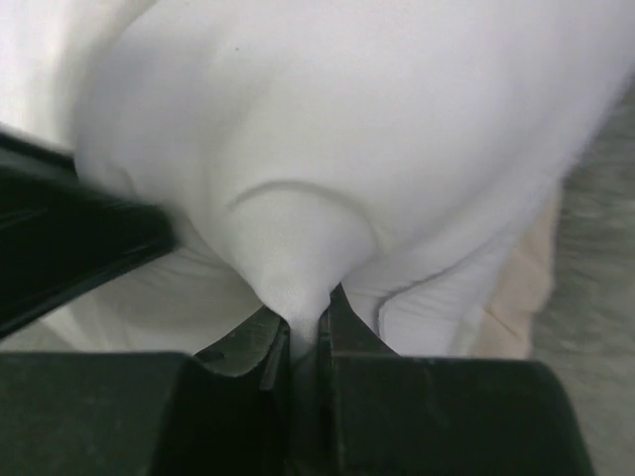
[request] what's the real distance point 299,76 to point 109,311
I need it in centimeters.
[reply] About 13.2 cm, straight-line.
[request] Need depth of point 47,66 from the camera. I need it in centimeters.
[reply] 19.0 cm or so.
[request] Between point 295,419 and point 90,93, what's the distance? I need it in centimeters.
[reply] I get 16.9 cm.
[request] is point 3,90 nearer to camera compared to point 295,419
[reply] no
